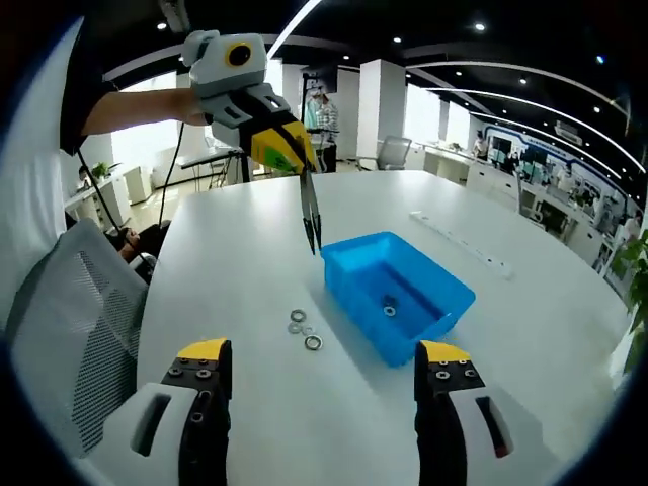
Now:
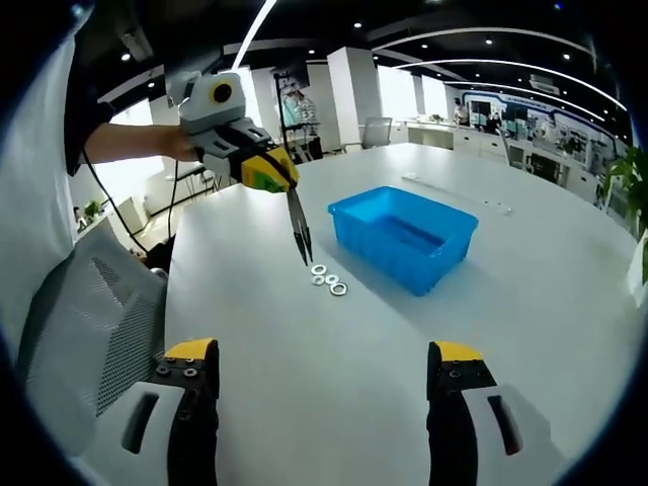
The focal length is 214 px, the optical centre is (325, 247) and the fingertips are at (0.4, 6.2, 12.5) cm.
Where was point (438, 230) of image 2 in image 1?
[432, 293]
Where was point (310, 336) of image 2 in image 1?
[274, 387]
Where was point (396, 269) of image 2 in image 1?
[376, 337]
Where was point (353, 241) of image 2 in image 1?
[341, 292]
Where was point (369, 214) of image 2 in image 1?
[363, 260]
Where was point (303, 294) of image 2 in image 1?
[277, 338]
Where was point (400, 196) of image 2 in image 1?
[400, 246]
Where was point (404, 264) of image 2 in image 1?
[385, 336]
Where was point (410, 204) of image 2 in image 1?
[409, 257]
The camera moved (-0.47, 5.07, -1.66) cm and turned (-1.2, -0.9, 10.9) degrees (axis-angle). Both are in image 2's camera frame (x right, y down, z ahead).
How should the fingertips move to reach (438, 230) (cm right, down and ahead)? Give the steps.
Match in image 1: (432, 293)
Lens distortion: too large to triangulate
Depth by eye: about 26.7 cm
Right of the camera: about 15.8 cm
Down from the camera: about -2.4 cm
Offset = (right, down, depth) - fingertips = (15.8, -2.4, 26.7) - (0.4, 6.2, 12.5) = (15.4, -8.6, 14.2) cm
Between the fingers? no
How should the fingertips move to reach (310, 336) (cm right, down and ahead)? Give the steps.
Match in image 1: (274, 387)
Lens distortion: too large to triangulate
Depth by eye: about 18.3 cm
Right of the camera: about -1.4 cm
Down from the camera: about 8.1 cm
Offset = (right, down, depth) - fingertips = (-1.4, 8.1, 18.3) - (0.4, 6.2, 12.5) = (-1.8, 1.9, 5.8) cm
Between the fingers? no
